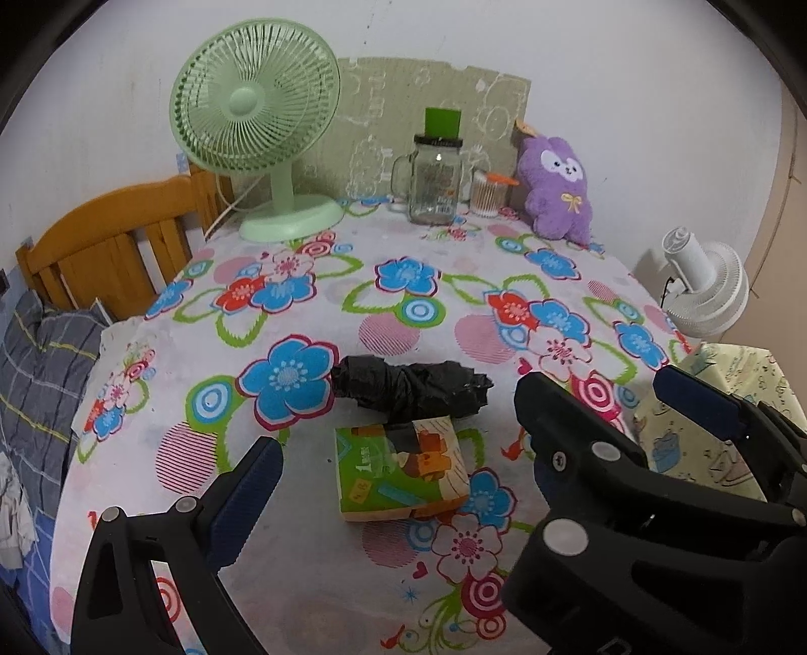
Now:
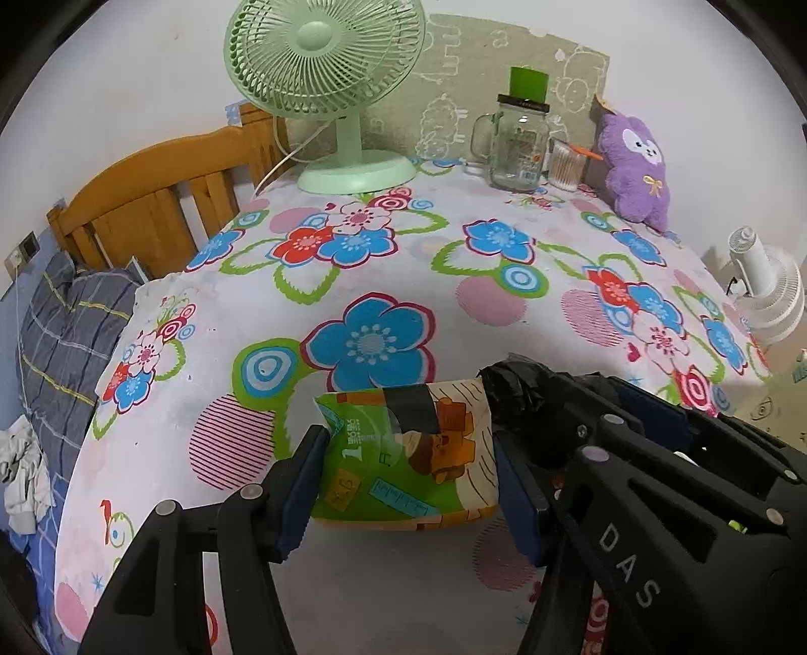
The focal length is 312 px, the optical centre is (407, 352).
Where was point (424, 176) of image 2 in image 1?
[350, 218]
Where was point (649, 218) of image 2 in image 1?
[569, 234]
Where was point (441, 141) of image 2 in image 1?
[369, 180]
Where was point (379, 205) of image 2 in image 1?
[305, 252]
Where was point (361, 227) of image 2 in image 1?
[288, 275]
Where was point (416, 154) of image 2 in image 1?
[347, 195]
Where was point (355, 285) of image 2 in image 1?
[279, 328]
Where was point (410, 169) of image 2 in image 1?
[337, 212]
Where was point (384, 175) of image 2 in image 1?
[312, 221]
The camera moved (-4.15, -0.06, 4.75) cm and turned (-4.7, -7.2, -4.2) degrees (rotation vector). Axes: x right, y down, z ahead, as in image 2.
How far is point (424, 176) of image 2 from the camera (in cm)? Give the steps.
Match in image 1: (350, 218)
Lens distortion: too large to triangulate
Depth ~ 39.7 cm
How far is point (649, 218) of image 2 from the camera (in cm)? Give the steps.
Match in image 1: (569, 234)
Lens distortion: too large to triangulate
Depth ~ 34.9 cm
